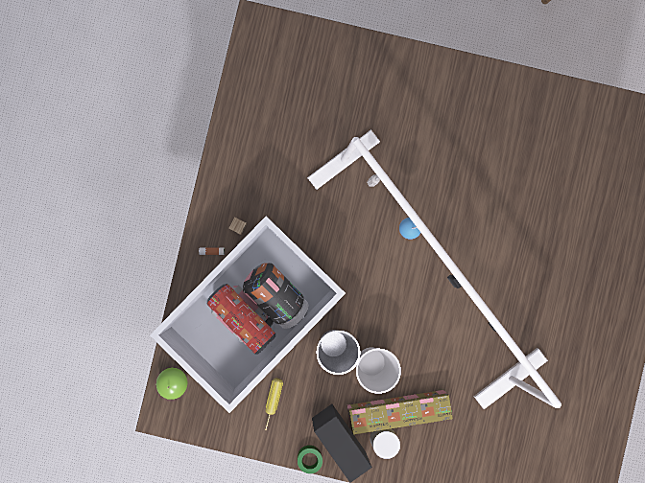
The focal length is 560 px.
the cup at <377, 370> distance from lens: 112.7 cm
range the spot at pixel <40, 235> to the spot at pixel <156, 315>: 48.7 cm
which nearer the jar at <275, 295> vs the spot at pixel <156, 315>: the jar at <275, 295>
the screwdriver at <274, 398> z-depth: 109.5 cm
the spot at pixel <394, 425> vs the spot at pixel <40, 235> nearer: the spot at pixel <394, 425>
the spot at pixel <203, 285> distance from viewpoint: 99.2 cm
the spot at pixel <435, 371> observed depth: 113.9 cm
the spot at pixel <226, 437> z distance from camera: 110.8 cm
